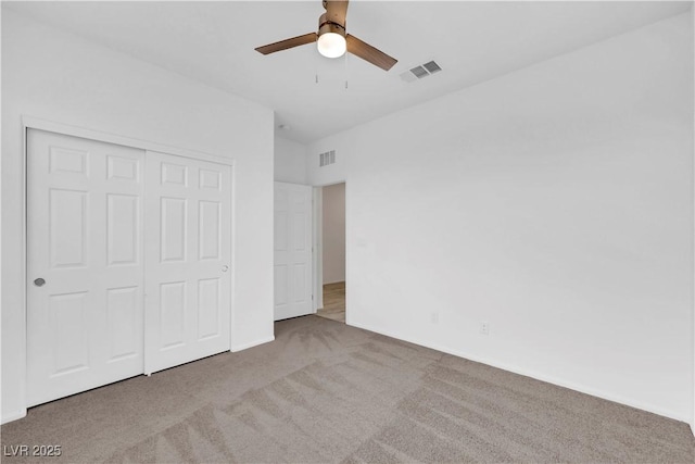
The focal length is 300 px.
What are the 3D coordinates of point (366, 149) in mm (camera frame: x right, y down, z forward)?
(269, -1170, 4285)

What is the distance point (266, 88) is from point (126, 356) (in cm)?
297

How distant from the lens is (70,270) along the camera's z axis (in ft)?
8.06

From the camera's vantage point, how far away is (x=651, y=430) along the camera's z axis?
2.06 m

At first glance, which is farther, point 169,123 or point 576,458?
point 169,123

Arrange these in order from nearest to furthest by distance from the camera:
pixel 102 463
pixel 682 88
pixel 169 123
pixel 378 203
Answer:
pixel 102 463 < pixel 682 88 < pixel 169 123 < pixel 378 203

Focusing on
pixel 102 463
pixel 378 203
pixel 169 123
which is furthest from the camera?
pixel 378 203

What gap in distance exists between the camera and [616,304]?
2424 millimetres

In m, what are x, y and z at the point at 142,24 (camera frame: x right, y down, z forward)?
(-1.58, -1.60, 2.34)

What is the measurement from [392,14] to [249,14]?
1.05m

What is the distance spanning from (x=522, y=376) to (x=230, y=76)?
4.07m

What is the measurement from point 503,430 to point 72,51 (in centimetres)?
435

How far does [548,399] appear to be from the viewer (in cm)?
245

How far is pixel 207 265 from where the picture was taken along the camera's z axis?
10.7 ft

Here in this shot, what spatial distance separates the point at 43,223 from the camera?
7.66 feet

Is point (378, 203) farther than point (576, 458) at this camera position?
Yes

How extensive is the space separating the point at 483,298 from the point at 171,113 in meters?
3.67

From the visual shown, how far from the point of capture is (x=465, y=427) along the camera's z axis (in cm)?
209

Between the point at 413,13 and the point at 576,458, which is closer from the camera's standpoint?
the point at 576,458

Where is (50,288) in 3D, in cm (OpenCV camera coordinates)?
(-233, 44, 237)

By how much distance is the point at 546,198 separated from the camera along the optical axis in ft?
9.07

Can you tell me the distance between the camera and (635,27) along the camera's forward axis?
92.1 inches

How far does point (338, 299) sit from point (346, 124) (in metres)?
3.50
